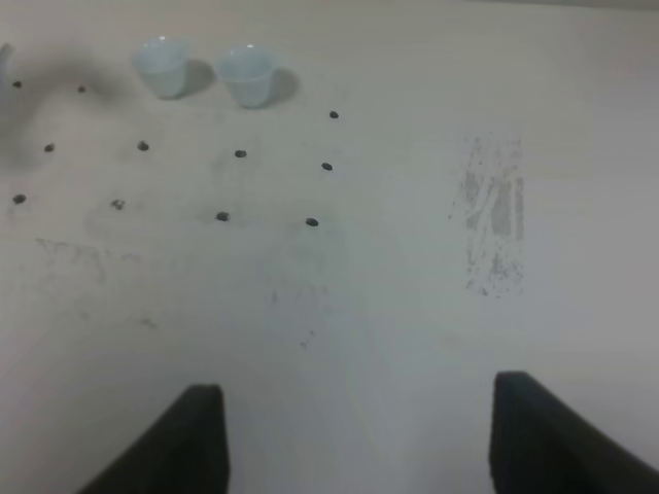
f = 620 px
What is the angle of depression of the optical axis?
about 50 deg

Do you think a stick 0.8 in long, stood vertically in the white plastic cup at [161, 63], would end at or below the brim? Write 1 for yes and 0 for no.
1

